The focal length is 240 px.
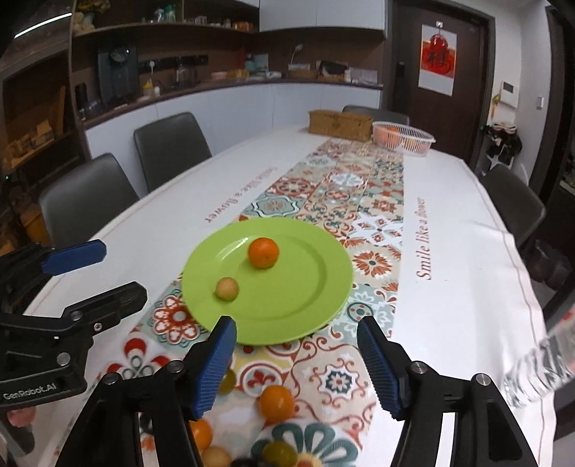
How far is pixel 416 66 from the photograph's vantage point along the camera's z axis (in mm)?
1529

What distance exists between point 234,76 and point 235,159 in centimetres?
154.4

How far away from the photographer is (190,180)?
0.59 m

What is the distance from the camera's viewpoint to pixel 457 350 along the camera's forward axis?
0.667 ft

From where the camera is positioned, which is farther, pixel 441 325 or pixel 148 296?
pixel 148 296

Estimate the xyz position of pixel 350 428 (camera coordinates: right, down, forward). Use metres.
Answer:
(0.055, 0.173, 0.154)

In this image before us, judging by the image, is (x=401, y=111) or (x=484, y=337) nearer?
(x=484, y=337)

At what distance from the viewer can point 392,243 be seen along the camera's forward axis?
0.36m

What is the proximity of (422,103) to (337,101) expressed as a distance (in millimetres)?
856

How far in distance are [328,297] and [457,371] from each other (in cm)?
18.1

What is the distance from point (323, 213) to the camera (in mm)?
435

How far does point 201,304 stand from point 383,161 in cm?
67.1

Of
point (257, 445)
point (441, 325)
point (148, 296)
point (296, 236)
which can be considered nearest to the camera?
point (257, 445)

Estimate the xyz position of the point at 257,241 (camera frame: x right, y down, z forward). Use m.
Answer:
(-0.039, 0.011, 0.314)

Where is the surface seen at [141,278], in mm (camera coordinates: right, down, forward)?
(-223, 64, 311)

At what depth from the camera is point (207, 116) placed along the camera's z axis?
124.1 cm

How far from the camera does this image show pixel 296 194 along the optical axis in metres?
0.50

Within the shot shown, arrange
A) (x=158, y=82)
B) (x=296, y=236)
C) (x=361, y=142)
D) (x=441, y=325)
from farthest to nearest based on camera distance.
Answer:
(x=158, y=82) > (x=361, y=142) > (x=296, y=236) > (x=441, y=325)

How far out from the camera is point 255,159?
696 millimetres

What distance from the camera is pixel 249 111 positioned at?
1590mm

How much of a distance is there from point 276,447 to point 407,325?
0.20 m

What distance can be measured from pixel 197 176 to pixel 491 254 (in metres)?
0.72

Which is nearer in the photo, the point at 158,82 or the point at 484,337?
the point at 484,337
